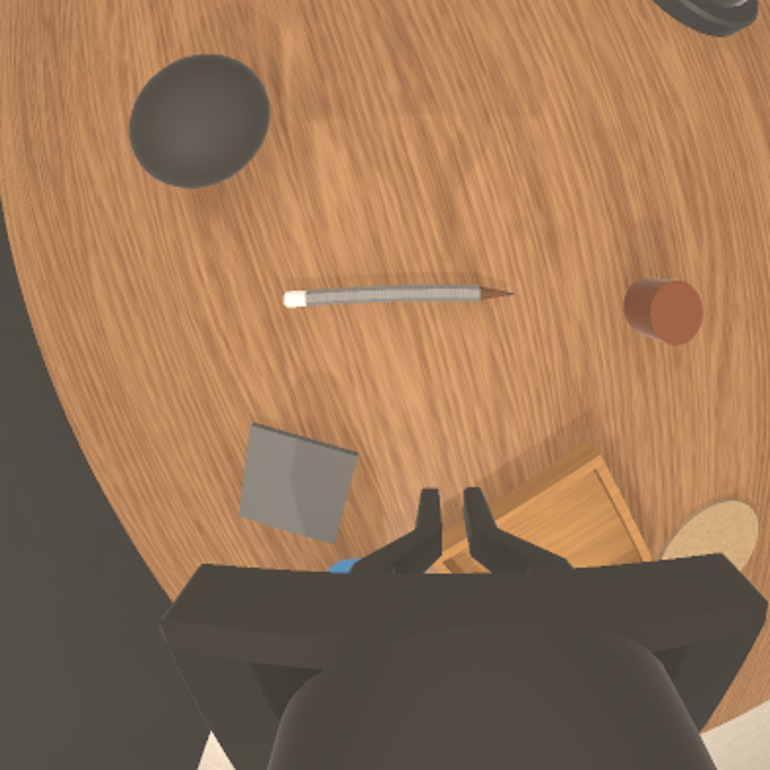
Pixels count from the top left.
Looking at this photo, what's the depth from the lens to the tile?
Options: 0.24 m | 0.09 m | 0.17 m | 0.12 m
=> 0.24 m
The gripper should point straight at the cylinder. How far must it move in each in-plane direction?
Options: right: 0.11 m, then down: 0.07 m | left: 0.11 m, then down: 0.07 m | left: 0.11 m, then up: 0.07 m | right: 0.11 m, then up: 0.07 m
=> right: 0.11 m, then up: 0.07 m
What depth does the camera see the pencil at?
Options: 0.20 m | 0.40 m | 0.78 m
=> 0.20 m
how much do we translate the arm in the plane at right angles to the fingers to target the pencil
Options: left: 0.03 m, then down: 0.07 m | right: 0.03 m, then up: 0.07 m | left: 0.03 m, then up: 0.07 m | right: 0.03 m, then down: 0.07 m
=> left: 0.03 m, then up: 0.07 m
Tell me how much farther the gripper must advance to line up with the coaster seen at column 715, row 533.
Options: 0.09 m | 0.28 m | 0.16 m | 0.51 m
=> 0.09 m
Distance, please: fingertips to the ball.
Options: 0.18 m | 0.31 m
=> 0.18 m
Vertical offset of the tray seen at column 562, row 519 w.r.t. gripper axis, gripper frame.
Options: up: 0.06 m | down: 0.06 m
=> down: 0.06 m
